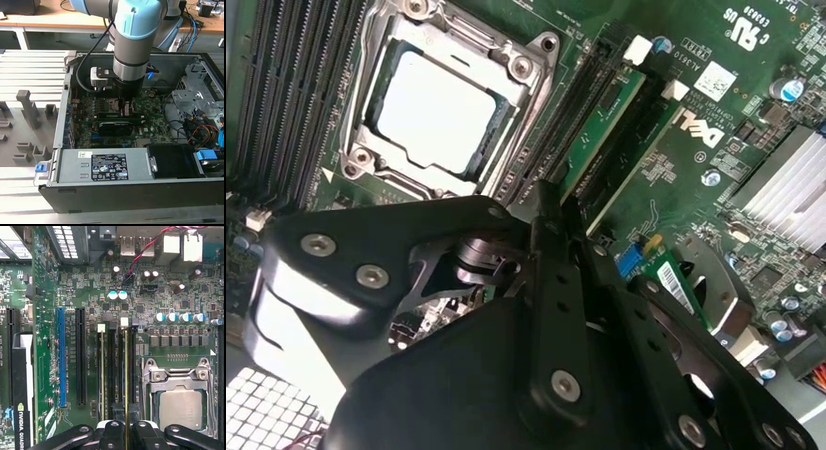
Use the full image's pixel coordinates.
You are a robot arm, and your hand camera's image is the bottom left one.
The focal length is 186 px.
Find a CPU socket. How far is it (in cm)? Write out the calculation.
Location: (180, 401)
Edges: (141, 397), (214, 397)
Size in the image = 214 - 141 = 73 px
Real size ≈ 7.5 cm
Depth = focal length × real size / size in the image = 186 × 7.5 / 73 = 19.1 cm
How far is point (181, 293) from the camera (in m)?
0.185
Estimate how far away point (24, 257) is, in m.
0.163
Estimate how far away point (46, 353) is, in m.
0.123
